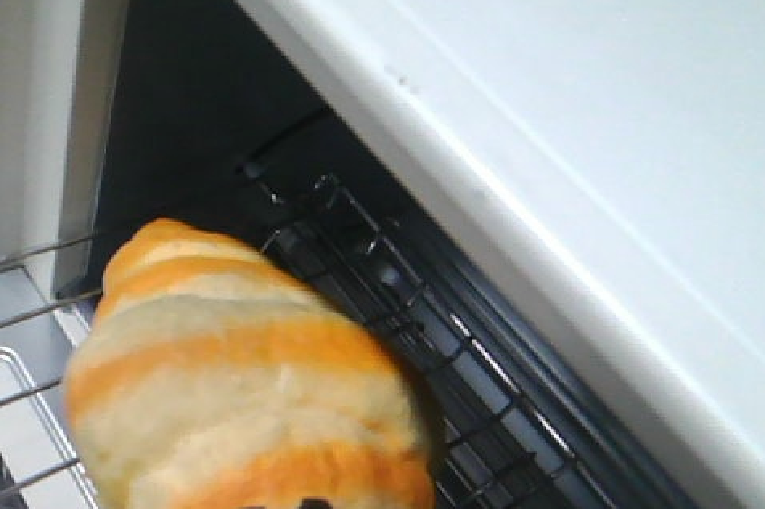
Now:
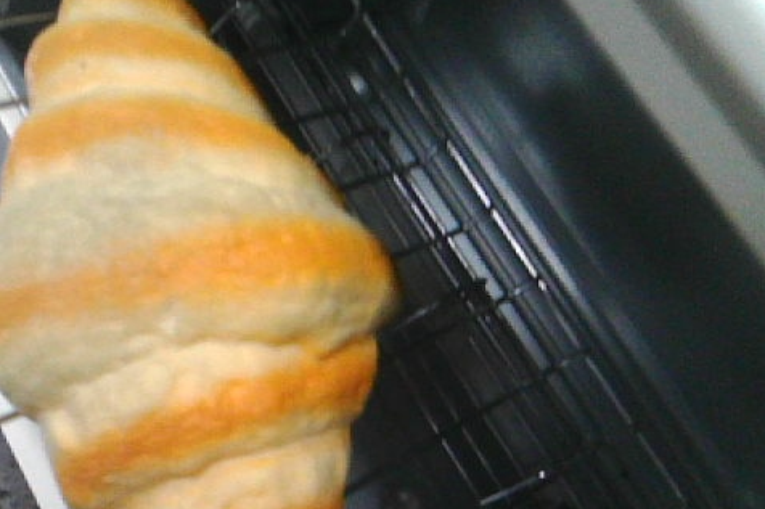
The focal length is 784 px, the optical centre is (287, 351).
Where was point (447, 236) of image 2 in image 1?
[499, 416]
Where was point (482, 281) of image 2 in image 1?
[533, 455]
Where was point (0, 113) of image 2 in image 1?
hidden
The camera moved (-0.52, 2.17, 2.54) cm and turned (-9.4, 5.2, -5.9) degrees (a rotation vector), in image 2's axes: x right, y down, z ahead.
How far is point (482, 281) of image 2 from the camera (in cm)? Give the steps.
Match in image 1: (533, 455)
Lens distortion: small
Without the rotation = (533, 455) rotated by (9.4, -5.2, 5.9) degrees = (450, 345)
Disparity in y = 345 - 281 = 64 px
Pixels from centre = 345 - 351 = -6 px
Depth = (focal length * move down - pixels from centre * move ahead) / disparity = (784 * 2.17 - (-6) * 2.54) / 64 = (1701.28 - (-15.24)) / 64 = 1716.52 / 64 = 26.8 cm
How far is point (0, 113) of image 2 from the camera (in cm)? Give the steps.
Match in image 1: hidden, so can't triangulate
Depth ~ 21.6 cm
